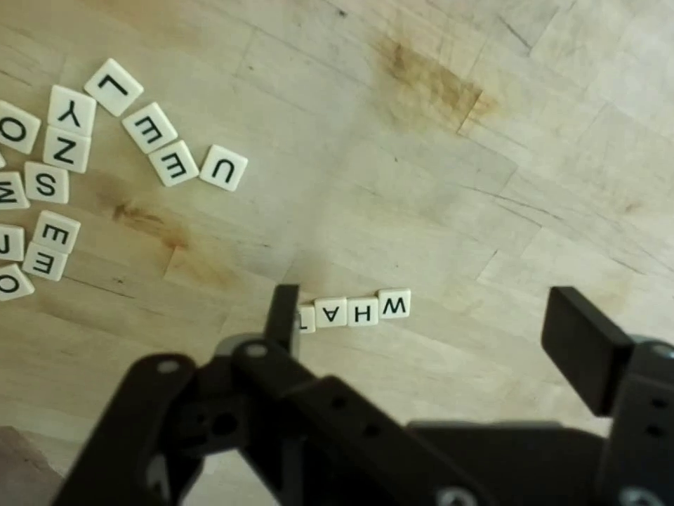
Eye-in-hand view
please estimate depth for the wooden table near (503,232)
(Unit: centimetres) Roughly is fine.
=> 29 cm.
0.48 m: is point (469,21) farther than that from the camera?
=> No.
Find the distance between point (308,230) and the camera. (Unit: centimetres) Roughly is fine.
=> 28 cm.
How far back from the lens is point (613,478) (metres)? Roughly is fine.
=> 0.07 m.
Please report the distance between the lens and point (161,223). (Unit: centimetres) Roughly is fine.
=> 27 cm.
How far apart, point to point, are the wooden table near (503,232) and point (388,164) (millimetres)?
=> 80 mm.
